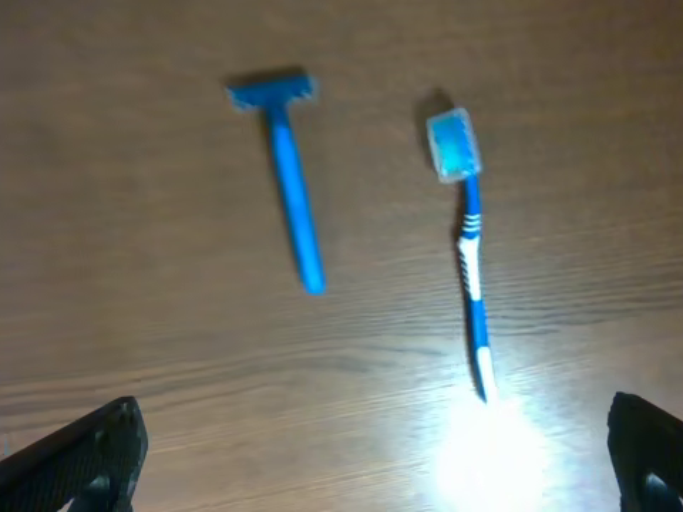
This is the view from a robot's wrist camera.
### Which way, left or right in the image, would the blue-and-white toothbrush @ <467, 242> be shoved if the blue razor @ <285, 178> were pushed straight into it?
right

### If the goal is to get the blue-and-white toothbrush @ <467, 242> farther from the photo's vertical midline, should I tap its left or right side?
left

